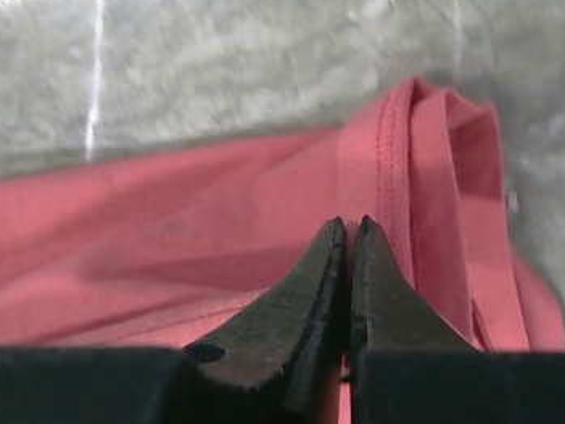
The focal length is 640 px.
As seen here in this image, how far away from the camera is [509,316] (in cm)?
21.9

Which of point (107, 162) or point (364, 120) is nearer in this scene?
point (364, 120)

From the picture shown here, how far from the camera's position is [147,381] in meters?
0.035

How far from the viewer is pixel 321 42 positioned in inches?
8.27

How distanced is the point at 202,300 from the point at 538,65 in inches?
5.59

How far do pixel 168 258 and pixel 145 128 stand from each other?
48mm

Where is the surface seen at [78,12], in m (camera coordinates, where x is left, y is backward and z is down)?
(0.070, -0.225, -0.069)

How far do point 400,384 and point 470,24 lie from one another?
18.7cm

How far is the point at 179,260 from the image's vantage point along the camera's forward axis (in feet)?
0.785

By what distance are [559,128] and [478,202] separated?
3.7cm

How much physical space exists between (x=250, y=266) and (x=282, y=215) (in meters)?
0.022

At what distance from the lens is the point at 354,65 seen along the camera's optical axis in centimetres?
21.0

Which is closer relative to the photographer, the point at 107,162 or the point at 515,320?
the point at 515,320

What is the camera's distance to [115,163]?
0.788ft

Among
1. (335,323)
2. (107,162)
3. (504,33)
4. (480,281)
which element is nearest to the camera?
(335,323)

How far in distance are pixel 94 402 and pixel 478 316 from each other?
202mm

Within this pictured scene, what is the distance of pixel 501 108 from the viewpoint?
0.205 metres

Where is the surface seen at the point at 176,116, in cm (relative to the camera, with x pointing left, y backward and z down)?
(3.7, -23.2, -3.4)

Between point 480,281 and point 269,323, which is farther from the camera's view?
point 480,281

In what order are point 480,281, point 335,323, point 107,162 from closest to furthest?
point 335,323
point 480,281
point 107,162

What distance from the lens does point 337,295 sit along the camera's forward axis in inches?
4.07

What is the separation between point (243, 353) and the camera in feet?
0.255

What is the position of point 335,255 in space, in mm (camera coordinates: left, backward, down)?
(-10, -118, 8)
